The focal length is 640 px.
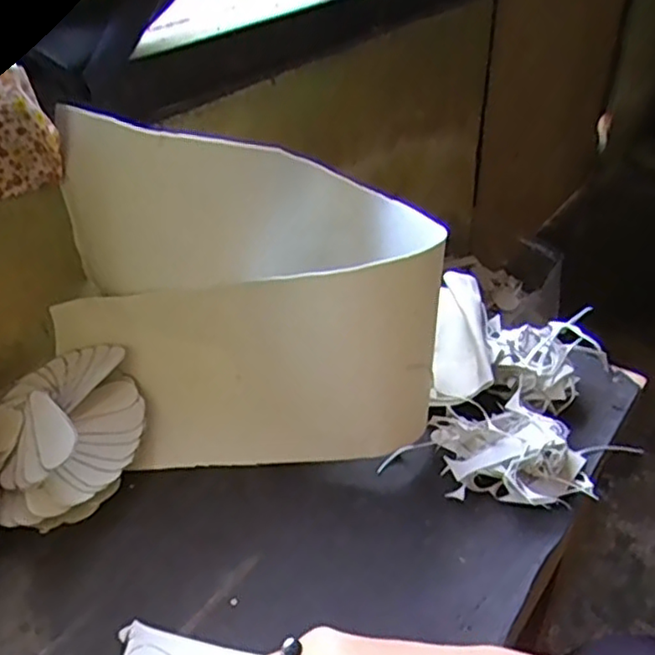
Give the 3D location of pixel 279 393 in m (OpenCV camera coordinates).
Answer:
(-0.037, 0.051, 0.493)

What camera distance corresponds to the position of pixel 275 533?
17.62 inches

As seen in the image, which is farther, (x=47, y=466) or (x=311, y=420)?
(x=311, y=420)

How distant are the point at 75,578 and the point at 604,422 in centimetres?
40.9

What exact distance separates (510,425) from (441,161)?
656mm

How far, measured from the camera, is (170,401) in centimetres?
51.1

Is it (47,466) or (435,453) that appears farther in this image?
(435,453)

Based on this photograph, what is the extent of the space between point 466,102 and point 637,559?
0.775m

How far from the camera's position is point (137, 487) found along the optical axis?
48.9cm

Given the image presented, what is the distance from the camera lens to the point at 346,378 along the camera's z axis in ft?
1.579

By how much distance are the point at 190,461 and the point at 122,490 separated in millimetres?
55

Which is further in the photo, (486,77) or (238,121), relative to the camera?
(486,77)

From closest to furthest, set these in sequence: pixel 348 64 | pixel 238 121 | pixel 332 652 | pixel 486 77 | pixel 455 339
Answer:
pixel 332 652, pixel 455 339, pixel 238 121, pixel 348 64, pixel 486 77

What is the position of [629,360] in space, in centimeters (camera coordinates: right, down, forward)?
(55.3, 6.1, 116.4)

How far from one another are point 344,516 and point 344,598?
0.204 feet

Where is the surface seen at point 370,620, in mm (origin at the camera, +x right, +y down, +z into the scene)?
(27, 181, 394)

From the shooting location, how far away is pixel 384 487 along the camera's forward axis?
47.9 centimetres

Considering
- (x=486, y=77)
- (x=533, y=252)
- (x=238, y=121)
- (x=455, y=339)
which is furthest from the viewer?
(x=486, y=77)

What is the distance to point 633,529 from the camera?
0.916m

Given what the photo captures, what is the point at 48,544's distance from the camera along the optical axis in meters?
0.451

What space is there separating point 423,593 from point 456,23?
0.887 metres

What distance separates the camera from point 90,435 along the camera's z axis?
48.7 cm

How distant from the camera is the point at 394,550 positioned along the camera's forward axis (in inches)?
17.07
